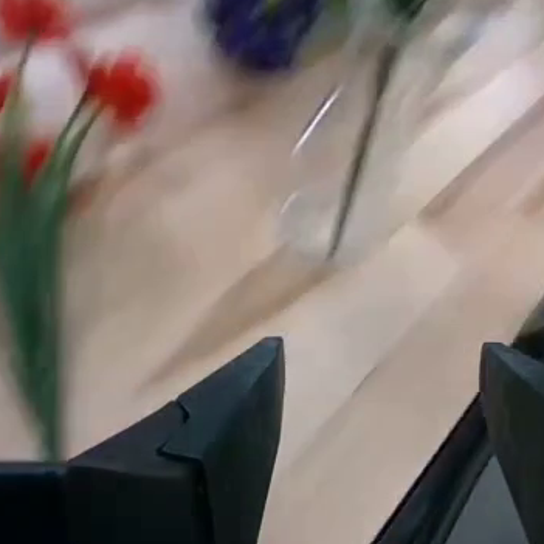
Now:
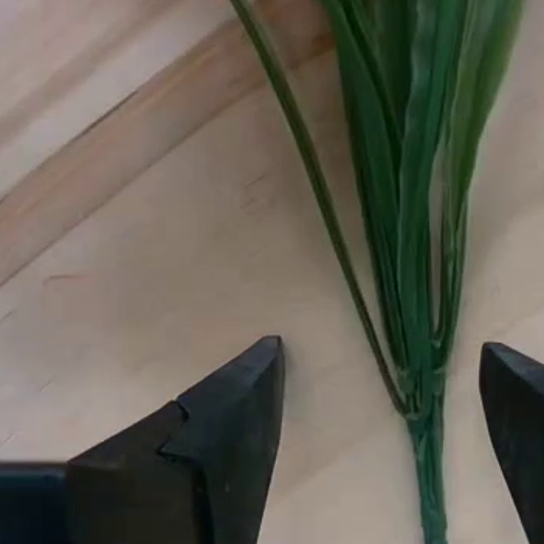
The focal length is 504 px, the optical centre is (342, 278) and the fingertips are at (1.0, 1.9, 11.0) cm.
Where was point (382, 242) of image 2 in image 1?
[23, 330]
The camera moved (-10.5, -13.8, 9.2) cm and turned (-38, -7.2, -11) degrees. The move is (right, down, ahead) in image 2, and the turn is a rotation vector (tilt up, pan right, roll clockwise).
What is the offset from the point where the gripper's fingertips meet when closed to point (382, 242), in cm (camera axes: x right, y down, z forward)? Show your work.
In image 1: (23, 330)
Lens distortion: small
Corrected for the turn = (23, 330) rotated by (38, 7.2, 11) degrees = (82, -98)
Parallax in y = -98 - 242 = -340 px
Pixels from centre = -98 - 278 = -376 px
Depth = (focal length * move down - pixels from centre * move ahead) / parallax = (504 * (-13.8) - (-376) * 9.2) / (-340) = (-6955.2 - (-3459.2)) / (-340) = -3496 / (-340) = 10.3 cm
Right of the camera = (x - centre x) * depth / focal length = (382 - 342) * 10.3 / 504 = 0.8 cm
Down from the camera = (y - centre y) * depth / focal length = (242 - 278) * 10.3 / 504 = -0.7 cm
Offset = (right, down, depth) - fingertips = (0.8, -0.7, 10.3) - (1.0, 1.9, 11.0) = (-0.2, -2.6, -0.7) cm
Between the fingers? no
